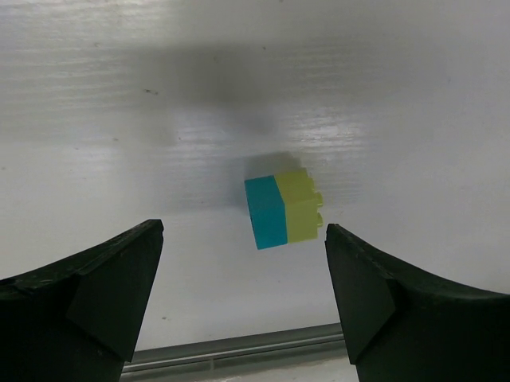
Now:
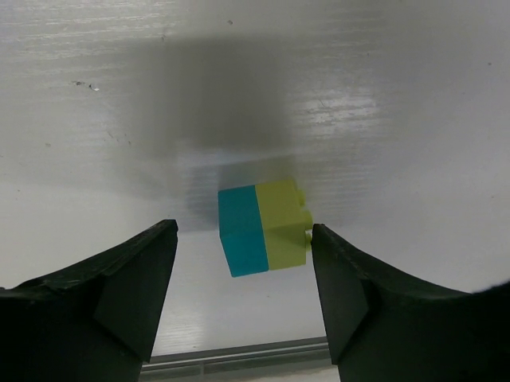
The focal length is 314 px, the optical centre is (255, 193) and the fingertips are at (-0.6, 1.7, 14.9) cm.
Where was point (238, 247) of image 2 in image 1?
[264, 222]
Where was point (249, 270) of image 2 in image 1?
[271, 244]
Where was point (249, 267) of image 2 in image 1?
[271, 240]
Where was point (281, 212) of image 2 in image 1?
[297, 194]
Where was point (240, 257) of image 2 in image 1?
[265, 232]
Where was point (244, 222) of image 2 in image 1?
[269, 202]
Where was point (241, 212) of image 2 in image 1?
[265, 194]
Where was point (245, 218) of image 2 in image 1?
[269, 199]
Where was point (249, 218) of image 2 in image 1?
[273, 198]
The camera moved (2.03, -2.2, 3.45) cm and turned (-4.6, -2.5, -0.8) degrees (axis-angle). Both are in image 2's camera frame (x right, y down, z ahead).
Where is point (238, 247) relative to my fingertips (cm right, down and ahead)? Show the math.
In image 1: (264, 222)
Lens distortion: small
With the camera's turn undone = (264, 222) rotated by (4.6, 2.5, 0.8) degrees = (277, 197)
Disparity in y = 197 - 247 = -50 px
Pixels from centre = 197 - 193 = 4 px
Depth = (focal length · move down - pixels from centre · move ahead) / disparity = (314 · (-2.2) - 4 · 3.45) / (-50) = (-690.8 - 13.8) / (-50) = -704.6 / (-50) = 14.1 cm
Right of the camera = (x - centre x) · depth / focal length = (238 - 255) · 14.1 / 314 = -0.8 cm
Down from the camera = (y - centre y) · depth / focal length = (247 - 193) · 14.1 / 314 = 2.4 cm
Offset = (right, down, depth) - fingertips = (-0.8, 2.4, 14.1) - (-0.6, 1.7, 14.9) = (-0.2, 0.7, -0.8) cm
Between the fingers? yes
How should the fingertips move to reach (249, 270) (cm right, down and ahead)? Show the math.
In image 1: (271, 244)
Lens distortion: small
With the camera's turn undone = (271, 244) rotated by (4.6, 2.5, 0.8) degrees = (284, 219)
Disparity in y = 219 - 270 = -51 px
Pixels from centre = 219 - 193 = 26 px
Depth = (focal length · move down - pixels from centre · move ahead) / disparity = (314 · (-2.2) - 26 · 3.45) / (-51) = (-690.8 - 89.7) / (-51) = -780.5 / (-51) = 15.3 cm
Right of the camera = (x - centre x) · depth / focal length = (249 - 255) · 15.3 / 314 = -0.3 cm
Down from the camera = (y - centre y) · depth / focal length = (270 - 193) · 15.3 / 314 = 3.8 cm
Offset = (right, down, depth) - fingertips = (-0.3, 3.8, 15.3) - (-0.6, 1.7, 14.9) = (0.3, 2.1, 0.4) cm
Between the fingers? maybe
